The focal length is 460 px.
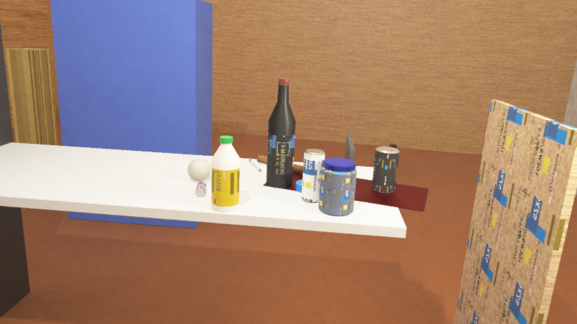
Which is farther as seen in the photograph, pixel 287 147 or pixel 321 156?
pixel 287 147

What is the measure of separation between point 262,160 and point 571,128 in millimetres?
868

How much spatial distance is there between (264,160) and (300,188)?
0.933 feet

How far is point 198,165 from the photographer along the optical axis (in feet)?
4.246

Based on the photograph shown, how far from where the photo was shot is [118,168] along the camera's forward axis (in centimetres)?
141.0

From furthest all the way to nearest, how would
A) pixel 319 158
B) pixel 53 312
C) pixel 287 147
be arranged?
pixel 53 312 → pixel 287 147 → pixel 319 158

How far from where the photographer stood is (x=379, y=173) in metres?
1.292

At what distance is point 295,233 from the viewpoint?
250.1 cm

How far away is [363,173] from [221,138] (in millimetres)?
580

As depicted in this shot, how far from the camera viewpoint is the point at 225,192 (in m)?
1.093

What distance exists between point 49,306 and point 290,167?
44.67 inches

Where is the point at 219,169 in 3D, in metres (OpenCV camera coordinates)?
(-0.161, 0.019, 1.080)

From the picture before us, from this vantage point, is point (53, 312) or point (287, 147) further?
point (53, 312)

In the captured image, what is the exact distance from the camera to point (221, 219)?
110.9cm

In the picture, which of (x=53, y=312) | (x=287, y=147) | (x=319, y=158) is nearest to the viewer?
(x=319, y=158)

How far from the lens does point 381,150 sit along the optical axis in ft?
4.198

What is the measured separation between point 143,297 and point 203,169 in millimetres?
815

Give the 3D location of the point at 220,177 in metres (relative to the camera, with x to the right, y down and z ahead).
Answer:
(-0.158, 0.037, 1.084)

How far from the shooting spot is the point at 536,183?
1.154 m

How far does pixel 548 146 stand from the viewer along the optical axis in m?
1.108

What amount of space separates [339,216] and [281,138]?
28.1cm

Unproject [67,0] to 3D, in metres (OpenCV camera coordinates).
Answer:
(-1.066, -0.782, 2.230)
